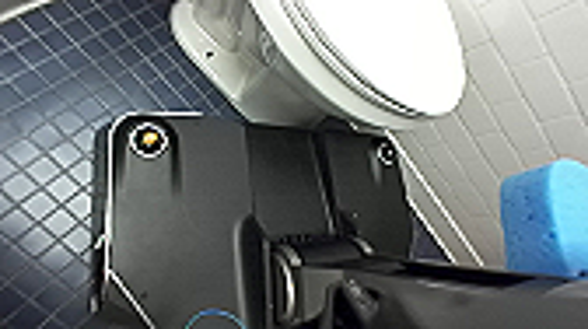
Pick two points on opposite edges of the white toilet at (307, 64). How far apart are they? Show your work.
Actual size ≈ 63.2 cm
Edges: (197, 64), (460, 64)
Apparent size = 460 − 197 = 263 px
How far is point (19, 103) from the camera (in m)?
0.661
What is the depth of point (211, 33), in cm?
84.8
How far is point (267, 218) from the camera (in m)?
0.600
